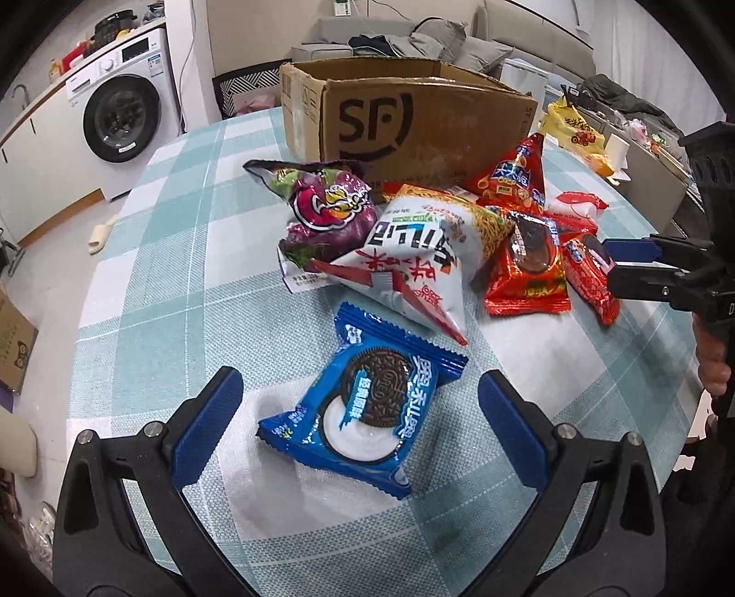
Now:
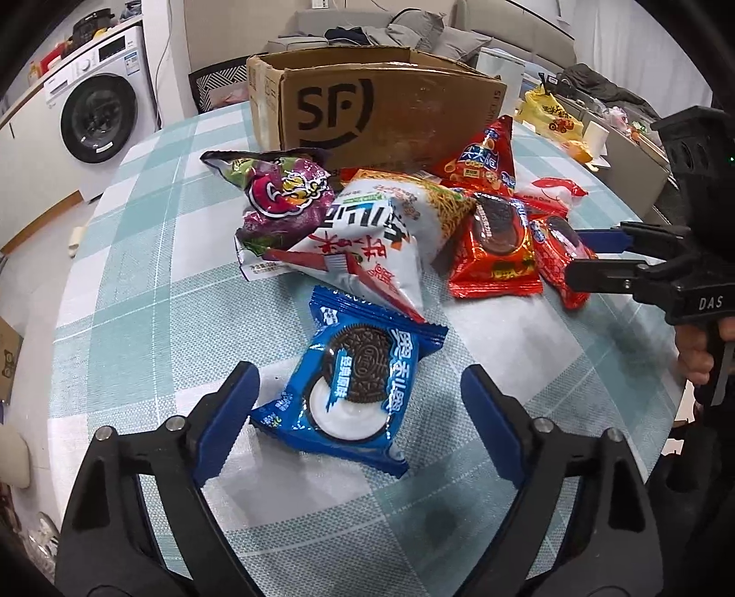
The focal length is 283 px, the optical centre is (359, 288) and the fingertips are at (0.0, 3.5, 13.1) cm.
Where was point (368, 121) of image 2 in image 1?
[406, 135]
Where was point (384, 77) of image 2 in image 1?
[423, 92]
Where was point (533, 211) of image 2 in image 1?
[565, 230]
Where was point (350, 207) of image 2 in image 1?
[400, 226]
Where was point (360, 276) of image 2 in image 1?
[405, 294]
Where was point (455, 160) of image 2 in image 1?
[488, 176]
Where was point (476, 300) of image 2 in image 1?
[509, 317]
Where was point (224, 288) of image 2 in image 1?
[262, 297]
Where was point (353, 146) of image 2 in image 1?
[392, 159]
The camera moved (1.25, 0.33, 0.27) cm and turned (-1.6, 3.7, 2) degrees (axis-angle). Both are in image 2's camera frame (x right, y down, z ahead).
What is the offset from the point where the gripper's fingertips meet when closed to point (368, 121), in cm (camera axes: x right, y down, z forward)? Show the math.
Match in image 1: (406, 135)
Lens distortion: too large to triangulate
Depth by eye ≈ 17.7 cm
Right of the camera ≈ 0.6 cm
Down from the camera ≈ -12.0 cm
Offset = (right, down, depth) - fingertips = (0.6, -12.0, 17.7) - (0.0, 3.5, 13.1) = (0.6, -15.5, 4.6) cm
Is that point where the fingertips would close? no
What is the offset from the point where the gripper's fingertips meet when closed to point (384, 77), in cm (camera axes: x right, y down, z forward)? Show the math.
Match in image 1: (423, 92)
Lens distortion: too large to triangulate
Depth by eye ≈ 15.2 cm
Right of the camera ≈ 1.7 cm
Down from the camera ≈ -14.3 cm
Offset = (right, down, depth) - fingertips = (1.7, -14.3, 15.2) - (0.0, 3.5, 13.1) = (1.7, -17.8, 2.1) cm
Is that point where the fingertips would close? no
